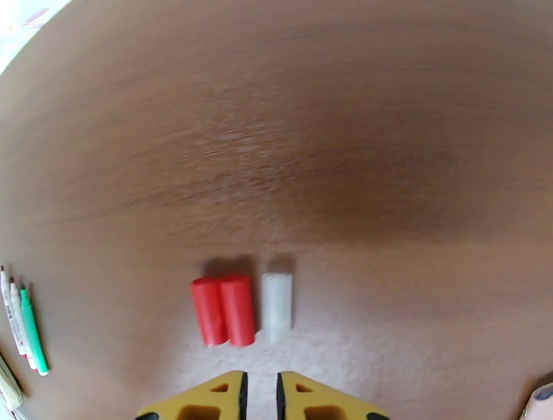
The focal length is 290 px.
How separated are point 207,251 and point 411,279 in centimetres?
11.5

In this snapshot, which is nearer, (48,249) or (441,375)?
(441,375)

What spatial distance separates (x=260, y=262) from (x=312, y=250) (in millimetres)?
29

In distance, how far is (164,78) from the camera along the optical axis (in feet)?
0.526

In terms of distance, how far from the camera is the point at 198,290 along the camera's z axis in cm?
15.3

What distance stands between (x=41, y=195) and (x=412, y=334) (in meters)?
0.319

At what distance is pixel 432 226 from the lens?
133 millimetres

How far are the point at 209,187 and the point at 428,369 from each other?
0.559 ft

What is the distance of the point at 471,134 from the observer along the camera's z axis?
12.0cm

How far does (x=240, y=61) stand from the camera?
14.7 centimetres

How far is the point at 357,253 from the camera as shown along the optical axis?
14.5 centimetres

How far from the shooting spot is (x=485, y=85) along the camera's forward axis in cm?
11.2

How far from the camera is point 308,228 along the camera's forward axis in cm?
15.0

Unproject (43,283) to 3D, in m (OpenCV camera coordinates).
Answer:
(-0.232, 0.055, 0.223)

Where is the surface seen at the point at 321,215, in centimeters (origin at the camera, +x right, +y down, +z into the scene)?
(2.6, -0.7, 14.7)

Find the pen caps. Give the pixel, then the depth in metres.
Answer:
(242,311), 0.150 metres

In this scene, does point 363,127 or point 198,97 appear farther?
point 198,97

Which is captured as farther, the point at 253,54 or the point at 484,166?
the point at 253,54
